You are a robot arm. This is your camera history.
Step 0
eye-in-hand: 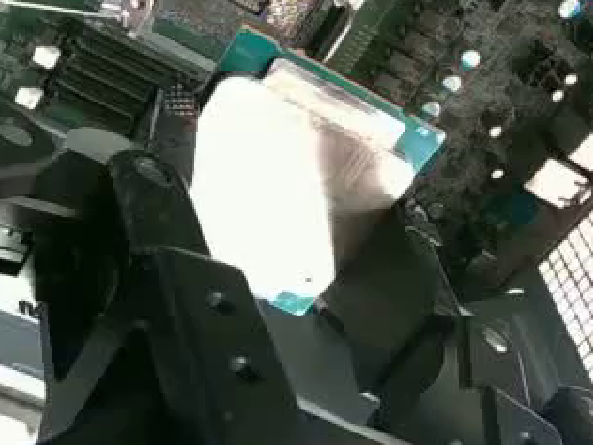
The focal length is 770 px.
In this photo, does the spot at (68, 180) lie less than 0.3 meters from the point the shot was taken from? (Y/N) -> Y
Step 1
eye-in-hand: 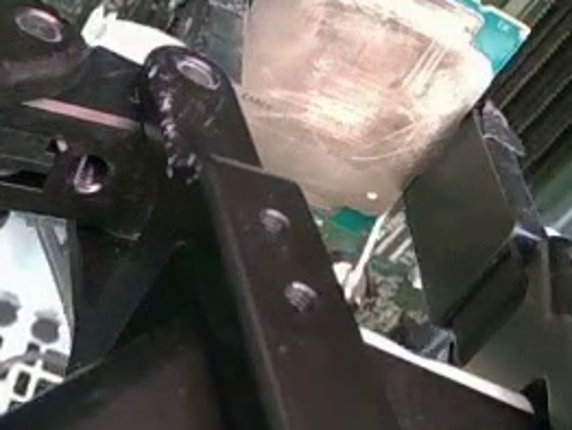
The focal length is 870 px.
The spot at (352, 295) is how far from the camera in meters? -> 0.287
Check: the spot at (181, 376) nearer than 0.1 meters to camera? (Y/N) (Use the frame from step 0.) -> Y
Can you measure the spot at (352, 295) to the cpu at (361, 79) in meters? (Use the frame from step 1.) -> 0.153
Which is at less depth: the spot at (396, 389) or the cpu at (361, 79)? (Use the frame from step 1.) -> spot at (396, 389)
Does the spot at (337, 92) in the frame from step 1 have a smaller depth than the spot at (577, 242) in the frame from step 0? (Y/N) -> Y
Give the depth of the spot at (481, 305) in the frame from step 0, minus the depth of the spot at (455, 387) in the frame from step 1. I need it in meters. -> 0.241
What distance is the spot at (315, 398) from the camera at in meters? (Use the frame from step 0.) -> 0.291
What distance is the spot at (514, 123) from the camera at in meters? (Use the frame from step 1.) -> 0.251
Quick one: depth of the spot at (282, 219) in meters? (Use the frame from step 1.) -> 0.089
